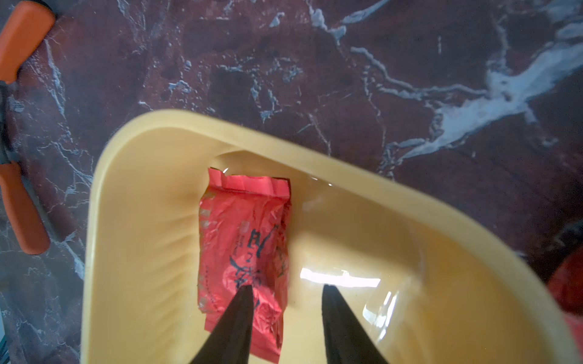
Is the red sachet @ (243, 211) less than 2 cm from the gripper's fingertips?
No
